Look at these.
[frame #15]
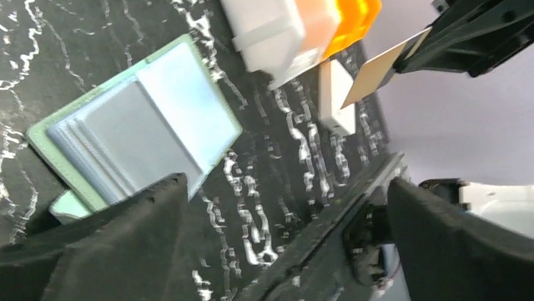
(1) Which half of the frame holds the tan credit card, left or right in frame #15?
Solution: Right
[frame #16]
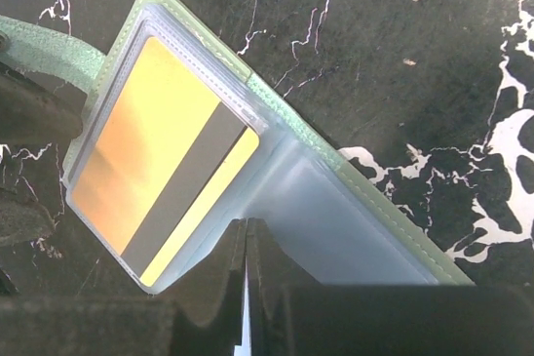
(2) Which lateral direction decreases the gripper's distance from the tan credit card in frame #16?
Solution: Left
